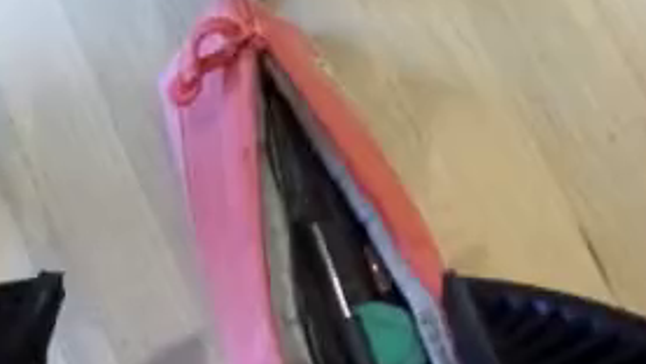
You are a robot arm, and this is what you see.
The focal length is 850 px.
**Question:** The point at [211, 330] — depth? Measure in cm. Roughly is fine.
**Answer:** Approx. 40 centimeters.

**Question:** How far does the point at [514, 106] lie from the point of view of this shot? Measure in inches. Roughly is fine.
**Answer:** Approx. 17 inches.

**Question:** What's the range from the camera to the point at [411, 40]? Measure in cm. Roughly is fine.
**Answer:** Approx. 43 centimeters.

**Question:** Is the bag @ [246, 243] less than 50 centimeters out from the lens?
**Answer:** Yes.

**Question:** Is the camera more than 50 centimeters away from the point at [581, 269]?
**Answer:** No.

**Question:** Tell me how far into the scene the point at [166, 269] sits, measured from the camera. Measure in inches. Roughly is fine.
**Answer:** Approx. 16 inches.

